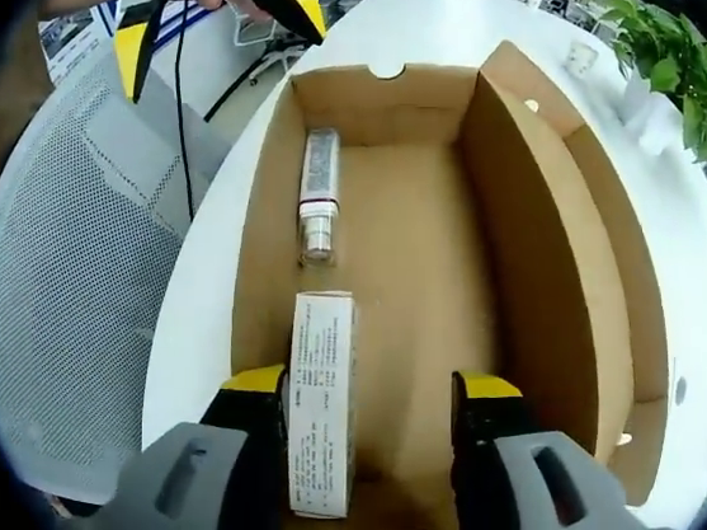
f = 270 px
> Suppose a toy car drives from the box located at 493,256 straight to the photo's right side. Does it have to cross the middle of the photo?
No.
> Relative to the box located at 493,256, is steering to the left a move toward or away from it?
Away from.
